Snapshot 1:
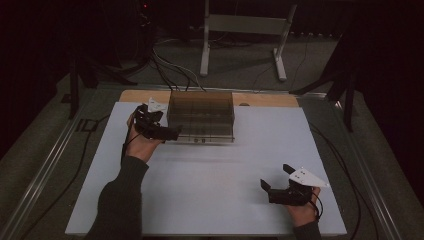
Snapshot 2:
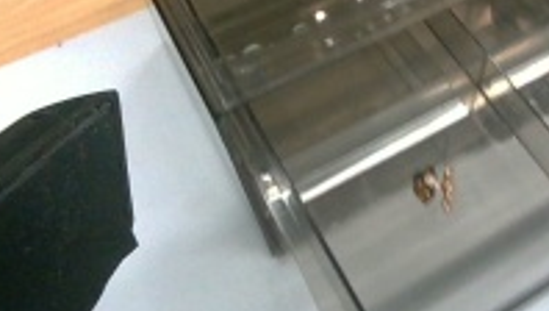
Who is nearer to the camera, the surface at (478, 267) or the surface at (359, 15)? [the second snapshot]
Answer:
surface at (359, 15)
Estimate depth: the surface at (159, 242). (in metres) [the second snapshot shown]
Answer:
0.259
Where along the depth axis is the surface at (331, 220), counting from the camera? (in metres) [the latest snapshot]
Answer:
0.250
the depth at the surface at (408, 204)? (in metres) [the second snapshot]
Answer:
0.249
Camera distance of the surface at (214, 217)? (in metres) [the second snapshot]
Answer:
0.260
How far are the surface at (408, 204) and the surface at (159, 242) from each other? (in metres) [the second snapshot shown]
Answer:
0.103
